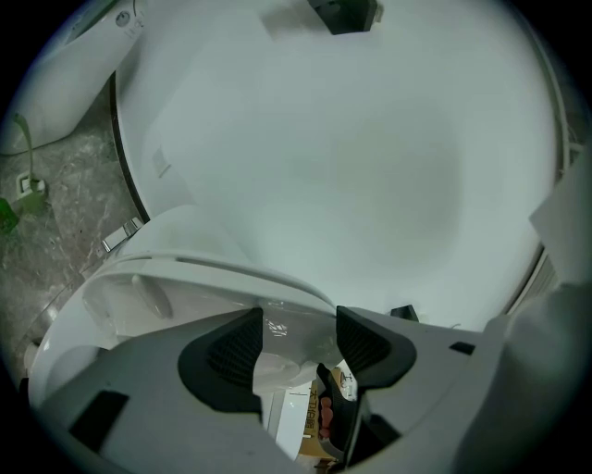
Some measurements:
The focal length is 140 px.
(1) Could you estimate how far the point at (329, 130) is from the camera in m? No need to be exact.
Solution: 0.27 m
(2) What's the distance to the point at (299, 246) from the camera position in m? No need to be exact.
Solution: 0.42 m
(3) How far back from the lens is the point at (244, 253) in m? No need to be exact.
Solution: 0.47 m
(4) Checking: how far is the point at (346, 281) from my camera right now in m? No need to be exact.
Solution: 0.46 m
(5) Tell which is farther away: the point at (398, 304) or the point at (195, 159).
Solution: the point at (398, 304)
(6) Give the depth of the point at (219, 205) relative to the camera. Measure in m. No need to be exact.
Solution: 0.40 m
